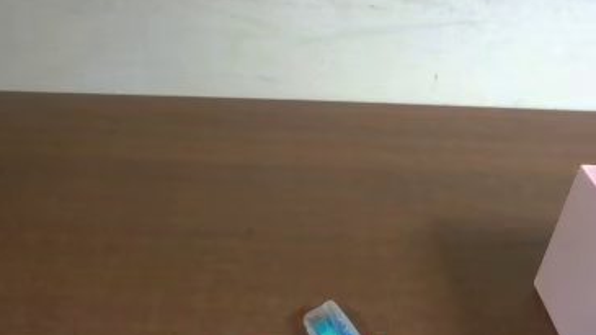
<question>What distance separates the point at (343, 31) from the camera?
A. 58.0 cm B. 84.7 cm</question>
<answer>A</answer>
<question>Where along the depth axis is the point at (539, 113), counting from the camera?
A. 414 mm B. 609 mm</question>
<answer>B</answer>
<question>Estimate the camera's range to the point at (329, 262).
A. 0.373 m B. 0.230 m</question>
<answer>A</answer>
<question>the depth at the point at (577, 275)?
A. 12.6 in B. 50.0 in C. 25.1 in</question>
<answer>A</answer>
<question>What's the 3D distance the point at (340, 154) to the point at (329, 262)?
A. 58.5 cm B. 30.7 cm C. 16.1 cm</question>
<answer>C</answer>
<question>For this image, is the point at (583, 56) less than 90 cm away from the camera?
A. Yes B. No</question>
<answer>A</answer>
